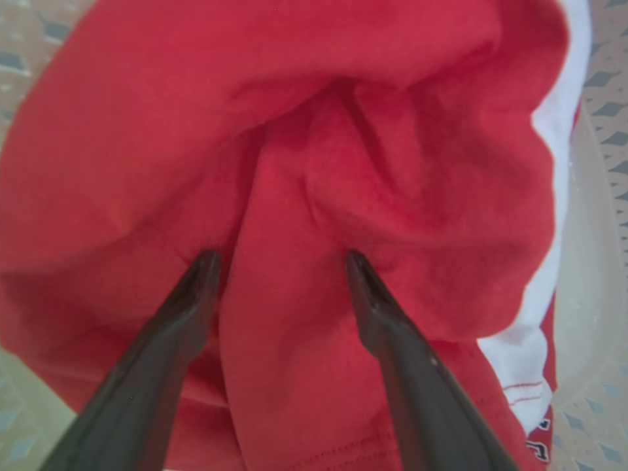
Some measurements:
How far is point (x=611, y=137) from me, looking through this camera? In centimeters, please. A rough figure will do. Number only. 12
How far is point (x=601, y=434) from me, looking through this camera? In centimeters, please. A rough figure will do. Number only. 12
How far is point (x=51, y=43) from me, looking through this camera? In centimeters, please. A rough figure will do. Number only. 8
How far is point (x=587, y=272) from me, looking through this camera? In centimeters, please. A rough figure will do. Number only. 15
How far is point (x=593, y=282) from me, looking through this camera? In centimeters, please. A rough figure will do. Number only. 14
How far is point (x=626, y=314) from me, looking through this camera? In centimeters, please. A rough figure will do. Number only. 13
